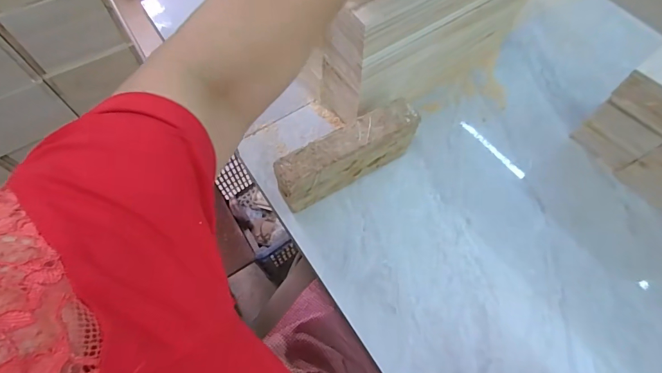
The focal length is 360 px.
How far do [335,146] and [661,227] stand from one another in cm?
49.2

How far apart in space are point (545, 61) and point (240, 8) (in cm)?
63.9

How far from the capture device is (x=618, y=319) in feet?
1.574

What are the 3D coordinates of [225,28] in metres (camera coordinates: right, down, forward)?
(-0.068, -0.101, 0.233)

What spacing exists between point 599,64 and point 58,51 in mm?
877

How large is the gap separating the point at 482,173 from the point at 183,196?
493mm

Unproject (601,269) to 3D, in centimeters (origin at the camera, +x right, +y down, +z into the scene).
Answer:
(37.7, 11.5, 50.7)

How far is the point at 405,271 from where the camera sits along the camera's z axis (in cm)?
50.6

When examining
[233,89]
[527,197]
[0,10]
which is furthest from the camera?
[527,197]

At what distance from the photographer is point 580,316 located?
479 mm

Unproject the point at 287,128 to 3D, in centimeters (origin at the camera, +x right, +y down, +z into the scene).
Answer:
(-7.3, -9.7, 61.3)

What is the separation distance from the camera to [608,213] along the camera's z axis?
541 mm

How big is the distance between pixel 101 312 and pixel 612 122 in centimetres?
63.7

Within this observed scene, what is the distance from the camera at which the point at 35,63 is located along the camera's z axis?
47.7cm

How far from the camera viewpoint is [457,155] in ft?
1.898

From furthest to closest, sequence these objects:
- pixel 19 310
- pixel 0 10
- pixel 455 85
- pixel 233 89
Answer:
pixel 455 85 > pixel 0 10 > pixel 233 89 > pixel 19 310

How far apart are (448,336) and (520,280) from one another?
0.425 ft

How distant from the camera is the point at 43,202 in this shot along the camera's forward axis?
14.2 centimetres

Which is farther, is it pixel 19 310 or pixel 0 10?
pixel 0 10

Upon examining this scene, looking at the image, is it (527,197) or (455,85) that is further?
(455,85)

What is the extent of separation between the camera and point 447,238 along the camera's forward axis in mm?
525

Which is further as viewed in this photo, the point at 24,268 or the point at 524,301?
the point at 524,301

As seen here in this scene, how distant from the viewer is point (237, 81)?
23.8 cm
